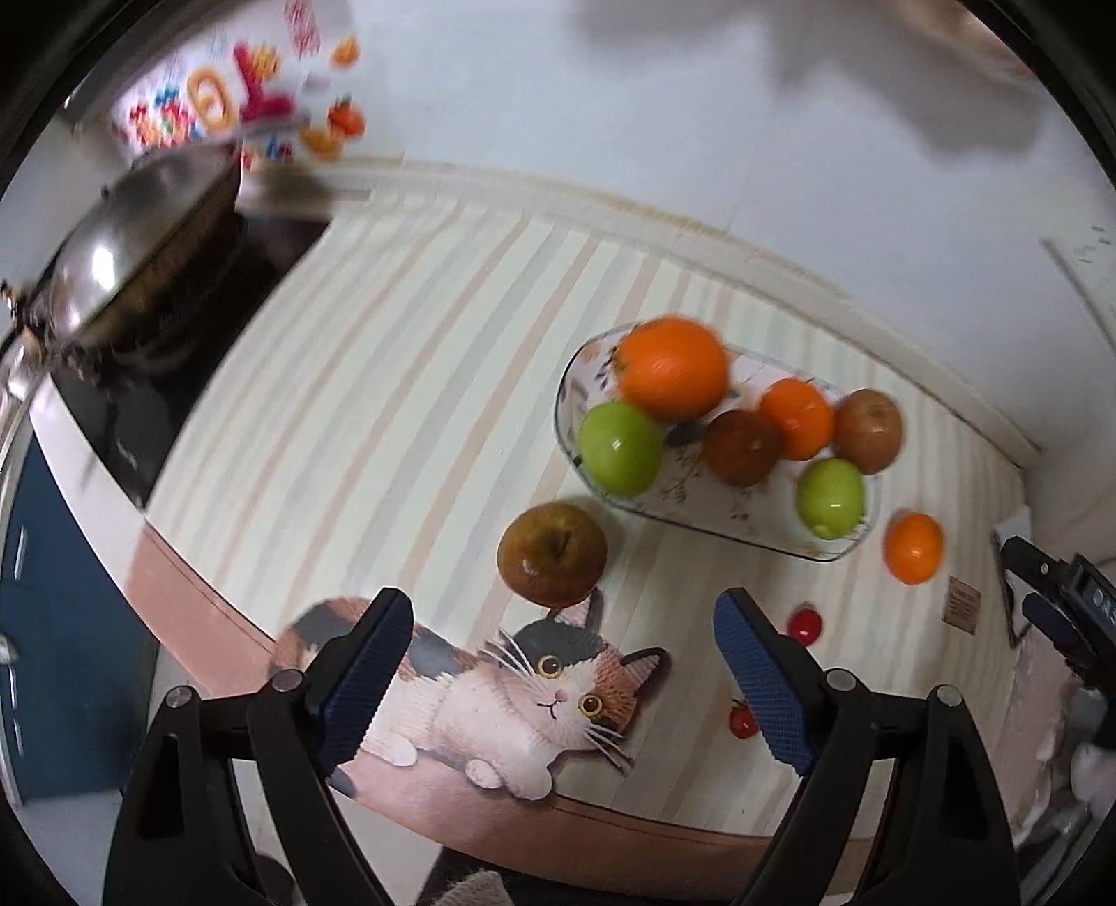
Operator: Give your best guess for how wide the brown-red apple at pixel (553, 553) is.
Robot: 0.062 meters, roughly.
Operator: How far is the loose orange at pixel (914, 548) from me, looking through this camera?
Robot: The camera is 0.259 meters from the loose orange at pixel (914, 548).
